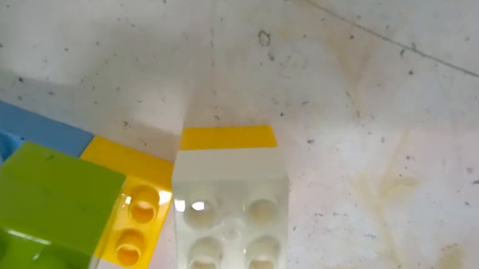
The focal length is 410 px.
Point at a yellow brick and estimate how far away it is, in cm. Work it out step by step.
Position in the image: (201, 138)
Edge pixels: (182, 139), (274, 136)
Apparent size = √((274 − 182)² + (139 − 136)²) = 92 px
Real size ≈ 3.1 cm
Distance from the camera = focal length × real size / apparent size = 410 × 3.1 / 92 = 13.8 cm
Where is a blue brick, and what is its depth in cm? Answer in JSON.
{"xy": [5, 125], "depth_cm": 12.6}
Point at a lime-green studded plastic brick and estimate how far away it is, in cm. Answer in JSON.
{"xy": [29, 228], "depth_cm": 9.4}
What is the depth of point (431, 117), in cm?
14.8
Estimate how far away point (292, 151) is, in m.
0.150
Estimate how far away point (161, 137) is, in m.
0.148
